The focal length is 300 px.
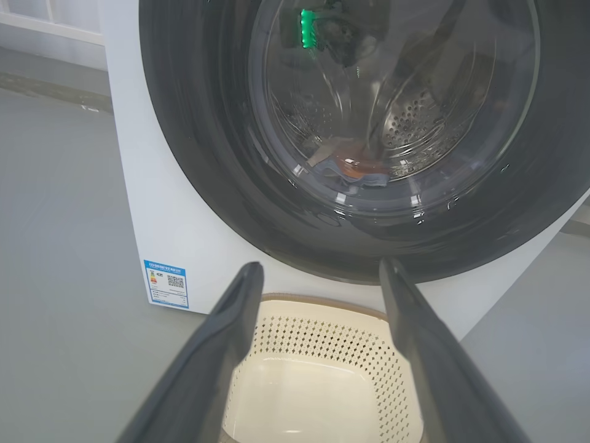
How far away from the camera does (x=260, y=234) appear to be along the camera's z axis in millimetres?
387

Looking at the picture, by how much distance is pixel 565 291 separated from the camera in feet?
2.575

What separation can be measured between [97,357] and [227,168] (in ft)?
1.251

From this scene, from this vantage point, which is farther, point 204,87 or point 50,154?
point 50,154

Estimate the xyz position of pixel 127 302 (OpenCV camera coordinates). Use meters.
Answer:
(-0.302, 0.147, 0.573)

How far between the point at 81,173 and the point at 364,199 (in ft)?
2.612

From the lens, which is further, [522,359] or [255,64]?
[522,359]

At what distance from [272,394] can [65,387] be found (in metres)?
0.296

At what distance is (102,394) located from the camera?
0.447 metres

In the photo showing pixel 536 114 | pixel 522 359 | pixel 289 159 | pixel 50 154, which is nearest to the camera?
pixel 536 114

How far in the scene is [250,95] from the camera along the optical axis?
33.5 cm

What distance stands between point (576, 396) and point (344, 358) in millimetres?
486

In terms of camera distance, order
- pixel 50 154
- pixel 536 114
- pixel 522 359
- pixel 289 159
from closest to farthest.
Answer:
pixel 536 114
pixel 289 159
pixel 522 359
pixel 50 154

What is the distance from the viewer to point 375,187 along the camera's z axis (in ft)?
1.272

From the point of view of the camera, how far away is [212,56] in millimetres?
299

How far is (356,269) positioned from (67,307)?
504 mm

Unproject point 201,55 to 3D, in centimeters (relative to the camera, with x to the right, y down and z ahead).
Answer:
(-9.1, -16.3, 29.5)

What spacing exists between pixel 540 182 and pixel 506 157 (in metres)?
0.045

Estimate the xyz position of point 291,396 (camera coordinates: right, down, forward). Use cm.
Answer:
(-0.6, 28.7, 49.4)

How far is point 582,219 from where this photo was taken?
107.8 centimetres

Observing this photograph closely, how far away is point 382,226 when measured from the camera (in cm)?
37.6

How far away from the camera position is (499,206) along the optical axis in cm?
32.3
